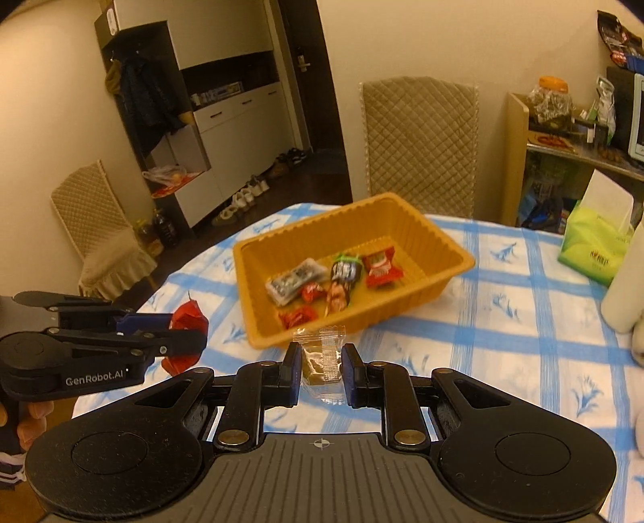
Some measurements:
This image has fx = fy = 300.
How far away from the viewer does the surface at (532,267) sit (meters)?
Roughly 0.38 m.
How far away does the surface at (166,484) sit from the point where this was shot (meters)?
Roughly 0.04 m.
Roughly how far is the surface at (253,60) from the surface at (132,215) in the actual scene (meters)?
Roughly 1.84 m.
What distance is there between the surface at (341,192) and the surface at (278,118) (meters)?
Roughly 1.16 m.
Give the depth of the surface at (253,60) relative to the camera. Answer in meters.
Roughly 2.28 m.
For the surface at (132,215) and the surface at (87,167), which is farther from the camera?
The surface at (132,215).
Distance of the surface at (278,118) from the lens (meters)?
Roughly 2.68 m.
What distance is the surface at (341,192) from the camera at (meters)?
Roughly 2.30 m.
